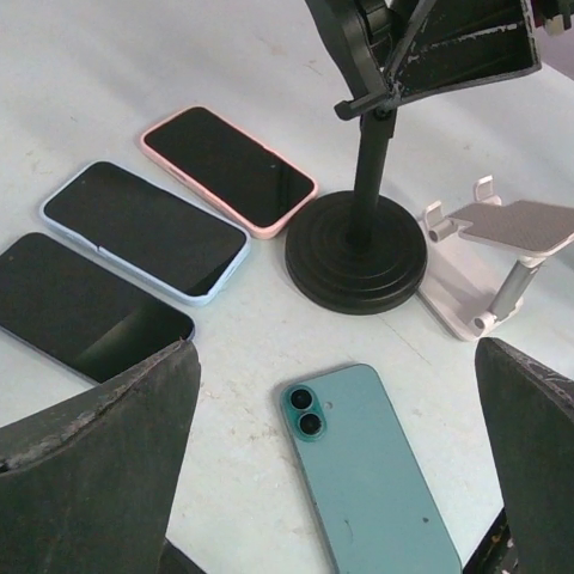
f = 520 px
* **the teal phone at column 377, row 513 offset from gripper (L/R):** Right by 0.024 m
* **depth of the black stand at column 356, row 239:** 0.390 m
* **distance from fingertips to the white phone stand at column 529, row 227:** 0.214 m
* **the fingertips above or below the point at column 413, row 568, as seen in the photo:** Above
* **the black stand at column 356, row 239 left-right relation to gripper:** Right
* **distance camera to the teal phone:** 0.309 m
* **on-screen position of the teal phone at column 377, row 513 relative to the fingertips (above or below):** Below
